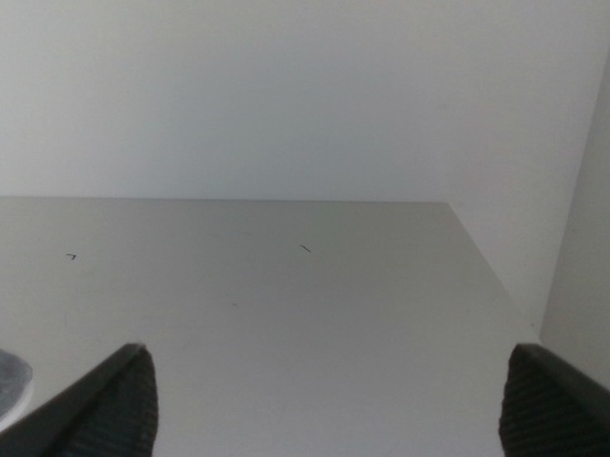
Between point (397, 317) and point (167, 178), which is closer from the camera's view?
point (397, 317)

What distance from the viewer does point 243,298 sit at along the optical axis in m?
0.471

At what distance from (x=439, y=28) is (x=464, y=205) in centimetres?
20.3

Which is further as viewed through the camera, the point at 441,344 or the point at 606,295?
the point at 606,295

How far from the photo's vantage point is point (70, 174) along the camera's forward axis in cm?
63.3

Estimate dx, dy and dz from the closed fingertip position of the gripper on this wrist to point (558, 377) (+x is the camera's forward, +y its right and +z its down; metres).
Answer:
(-0.020, 0.038, -0.007)

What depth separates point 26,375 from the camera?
14.50 inches

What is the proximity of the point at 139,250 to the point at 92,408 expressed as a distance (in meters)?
0.468

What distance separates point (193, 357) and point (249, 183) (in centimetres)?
28.8

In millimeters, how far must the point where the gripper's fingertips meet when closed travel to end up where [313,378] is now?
274

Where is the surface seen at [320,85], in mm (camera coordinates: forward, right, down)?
(603, 17, -150)

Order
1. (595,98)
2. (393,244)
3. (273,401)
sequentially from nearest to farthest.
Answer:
(273,401) → (393,244) → (595,98)

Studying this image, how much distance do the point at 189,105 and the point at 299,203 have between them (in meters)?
0.163

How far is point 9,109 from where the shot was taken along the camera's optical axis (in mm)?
597

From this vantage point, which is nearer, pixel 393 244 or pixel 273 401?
pixel 273 401

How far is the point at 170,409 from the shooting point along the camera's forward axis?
351mm

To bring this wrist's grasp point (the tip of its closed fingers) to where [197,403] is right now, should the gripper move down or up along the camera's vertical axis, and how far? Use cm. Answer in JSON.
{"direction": "down", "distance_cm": 7.7}

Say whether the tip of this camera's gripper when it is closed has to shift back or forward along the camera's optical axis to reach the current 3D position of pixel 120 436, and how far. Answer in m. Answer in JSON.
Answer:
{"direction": "back", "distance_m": 0.020}

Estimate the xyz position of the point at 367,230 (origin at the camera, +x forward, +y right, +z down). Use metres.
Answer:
(0.602, 0.066, 0.002)

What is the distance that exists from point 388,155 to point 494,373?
30.9 centimetres

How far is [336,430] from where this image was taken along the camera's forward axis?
342mm

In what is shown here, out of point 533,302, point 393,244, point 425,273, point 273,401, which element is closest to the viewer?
point 273,401

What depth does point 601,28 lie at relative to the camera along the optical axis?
0.594 meters

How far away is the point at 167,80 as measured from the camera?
0.592m

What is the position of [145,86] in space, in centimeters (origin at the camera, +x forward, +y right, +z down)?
(59.4, -16.5, -14.7)

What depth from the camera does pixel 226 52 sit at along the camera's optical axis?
0.583 m

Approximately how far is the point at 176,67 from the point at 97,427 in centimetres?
54.3
